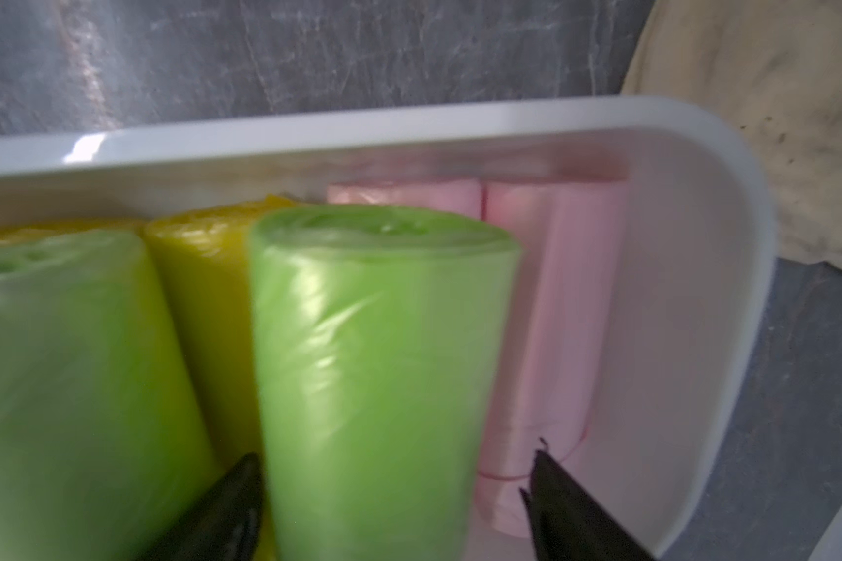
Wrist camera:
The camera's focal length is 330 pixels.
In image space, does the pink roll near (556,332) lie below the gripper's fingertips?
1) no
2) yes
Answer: 1)
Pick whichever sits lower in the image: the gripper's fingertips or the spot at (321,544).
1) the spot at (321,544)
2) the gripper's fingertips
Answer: 1)
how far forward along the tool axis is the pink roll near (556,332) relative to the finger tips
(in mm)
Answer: 20 millimeters
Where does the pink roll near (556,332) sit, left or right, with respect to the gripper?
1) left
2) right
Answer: 2)
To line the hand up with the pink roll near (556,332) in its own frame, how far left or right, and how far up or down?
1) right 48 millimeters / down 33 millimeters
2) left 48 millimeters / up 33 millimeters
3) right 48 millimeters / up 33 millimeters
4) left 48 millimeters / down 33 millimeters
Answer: 3)
